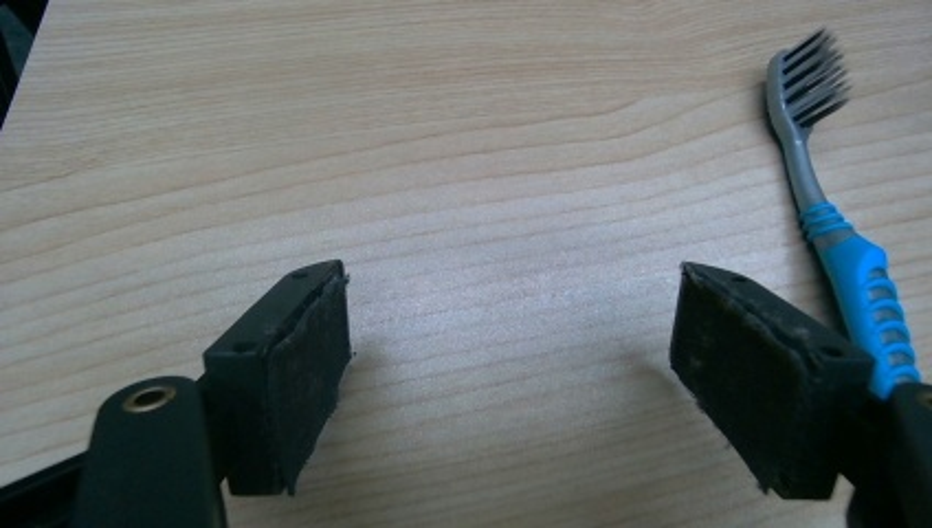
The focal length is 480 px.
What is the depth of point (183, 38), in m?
0.159
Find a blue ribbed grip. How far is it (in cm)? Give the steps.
Pixel: (851, 258)
Endpoints: (841, 306), (893, 284)
Apparent size = √((893 − 841)² + (306 − 284)²) = 56 px
Physical size ≈ 1.2 cm
Distance = focal length × physical size / apparent size = 480 × 1.2 / 56 = 10.3 cm
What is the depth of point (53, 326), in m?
0.110
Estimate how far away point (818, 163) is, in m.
0.136
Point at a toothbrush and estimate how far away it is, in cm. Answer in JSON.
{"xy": [807, 84], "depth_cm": 13.2}
